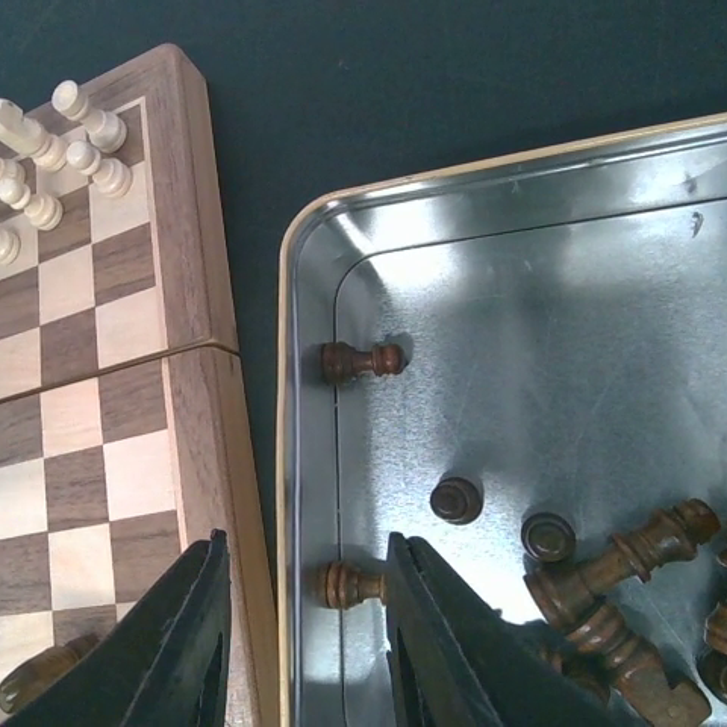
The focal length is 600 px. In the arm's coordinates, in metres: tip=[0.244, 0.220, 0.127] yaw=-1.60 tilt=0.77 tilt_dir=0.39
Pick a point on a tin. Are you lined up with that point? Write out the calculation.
Tin: pixel (539, 212)
Where the gripper would land if lowered vertically: (431, 537)
Offset right in the picture ~ 0.044 m
Offset up in the picture ~ 0.103 m
Picture right, in the arm's axes = (cos(yaw), sin(yaw)) = (cos(-1.60), sin(-1.60)) = (-0.029, -1.000)
Picture up, in the arm's axes = (-sin(yaw), cos(yaw)) = (1.000, -0.029)
Move = offset right * picture right + offset up * picture up = 0.044 * (-0.029, -1.000) + 0.103 * (1.000, -0.029) = (0.102, -0.047) m
Target = tip + move = (0.244, 0.220) + (0.102, -0.047) = (0.346, 0.173) m
Length of the move = sqrt(0.102**2 + (-0.047)**2) = 0.112 m
Lined up (within 0.02 m)? 0.112 >= 0.02, so no
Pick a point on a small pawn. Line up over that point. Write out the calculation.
Small pawn: pixel (346, 582)
Where the gripper would land if lowered vertically: (431, 537)
Offset right in the picture ~ -0.026 m
Offset up in the picture ~ -0.014 m
Picture right, in the arm's axes = (cos(yaw), sin(yaw)) = (cos(-1.60), sin(-1.60)) = (-0.029, -1.000)
Picture up, in the arm's axes = (-sin(yaw), cos(yaw)) = (1.000, -0.029)
Move = offset right * picture right + offset up * picture up = -0.026 * (-0.029, -1.000) + (-0.014) * (1.000, -0.029) = (-0.013, 0.026) m
Target = tip + move = (0.244, 0.220) + (-0.013, 0.026) = (0.231, 0.246) m
Length of the move = sqrt((-0.013)**2 + 0.026**2) = 0.029 m
Already lined up (within 0.02 m)? 0.029 >= 0.02, so no
